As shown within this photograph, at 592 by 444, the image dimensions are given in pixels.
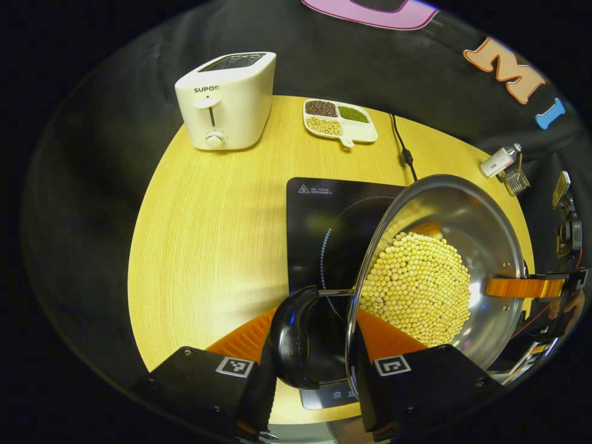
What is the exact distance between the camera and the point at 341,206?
0.227 meters

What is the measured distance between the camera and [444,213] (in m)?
0.180

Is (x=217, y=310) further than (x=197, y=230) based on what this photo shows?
No

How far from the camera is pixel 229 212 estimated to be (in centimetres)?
25.8

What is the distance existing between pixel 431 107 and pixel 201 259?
706 millimetres

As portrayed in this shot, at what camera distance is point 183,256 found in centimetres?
22.5

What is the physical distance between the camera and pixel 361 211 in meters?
0.228

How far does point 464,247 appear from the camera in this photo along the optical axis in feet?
0.616

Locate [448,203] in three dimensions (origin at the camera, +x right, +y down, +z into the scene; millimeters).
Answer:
(166, -25, 169)

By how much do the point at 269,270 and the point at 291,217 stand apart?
80mm

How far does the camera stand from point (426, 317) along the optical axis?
15.9cm

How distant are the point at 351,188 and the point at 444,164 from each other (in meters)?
0.364

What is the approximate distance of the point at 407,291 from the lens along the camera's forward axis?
168 mm

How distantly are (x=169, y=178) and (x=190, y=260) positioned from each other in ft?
0.516

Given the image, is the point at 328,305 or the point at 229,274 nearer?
the point at 328,305

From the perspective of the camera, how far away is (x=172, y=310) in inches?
7.64

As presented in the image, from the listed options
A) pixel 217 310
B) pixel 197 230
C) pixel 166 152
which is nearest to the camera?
pixel 217 310

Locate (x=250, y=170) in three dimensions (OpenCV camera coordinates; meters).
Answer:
(-0.071, -0.090, 0.290)

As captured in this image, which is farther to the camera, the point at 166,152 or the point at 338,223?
the point at 166,152

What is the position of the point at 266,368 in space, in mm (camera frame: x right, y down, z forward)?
(-16, 77, 67)

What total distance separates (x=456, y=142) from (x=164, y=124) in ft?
3.015

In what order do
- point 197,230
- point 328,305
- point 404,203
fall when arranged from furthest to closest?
point 197,230, point 328,305, point 404,203

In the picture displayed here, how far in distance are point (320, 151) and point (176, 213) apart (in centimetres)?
26.2
